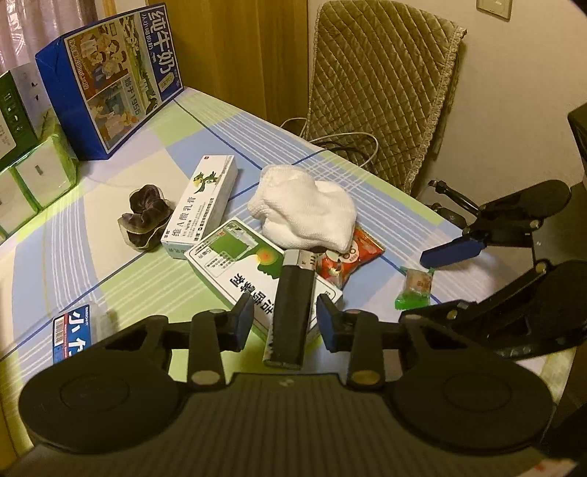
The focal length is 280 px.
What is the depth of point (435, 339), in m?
0.078
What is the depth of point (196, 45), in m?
0.531
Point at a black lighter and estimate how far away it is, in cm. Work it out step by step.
Position in the image: (292, 308)
Opposite edges: (274, 305), (310, 312)
Apparent size = √((310 - 274)² + (312 - 305)²) = 37 px
Actual size ≈ 2.2 cm
Distance from the camera = focal length · actual size / apparent size = 280 · 2.2 / 37 = 16.6 cm
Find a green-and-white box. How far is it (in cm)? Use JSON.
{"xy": [239, 261], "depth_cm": 20.0}
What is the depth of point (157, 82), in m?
0.445
